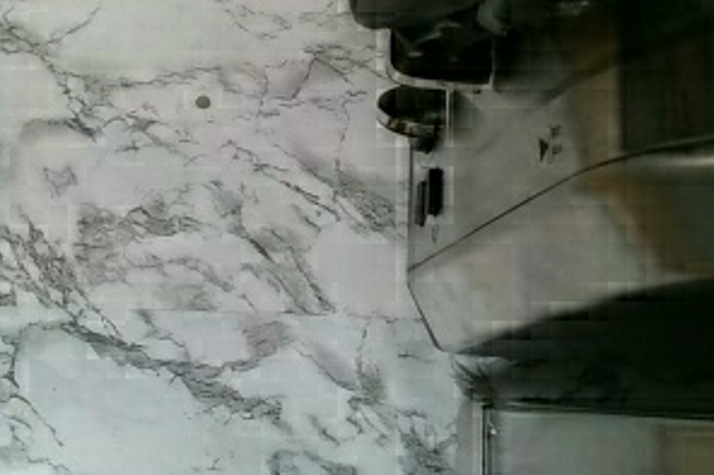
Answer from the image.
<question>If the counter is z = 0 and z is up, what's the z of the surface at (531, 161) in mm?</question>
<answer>133</answer>
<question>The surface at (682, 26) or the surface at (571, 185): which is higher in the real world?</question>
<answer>surface at (682, 26)</answer>
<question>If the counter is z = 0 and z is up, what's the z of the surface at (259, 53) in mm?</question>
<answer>0</answer>
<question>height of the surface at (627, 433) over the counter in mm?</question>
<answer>128</answer>
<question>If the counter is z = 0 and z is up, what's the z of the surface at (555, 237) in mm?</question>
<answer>134</answer>
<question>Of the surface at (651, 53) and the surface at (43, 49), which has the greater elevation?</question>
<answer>surface at (651, 53)</answer>
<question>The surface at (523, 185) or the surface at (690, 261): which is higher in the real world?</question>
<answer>surface at (690, 261)</answer>
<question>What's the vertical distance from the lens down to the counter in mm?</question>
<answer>290</answer>
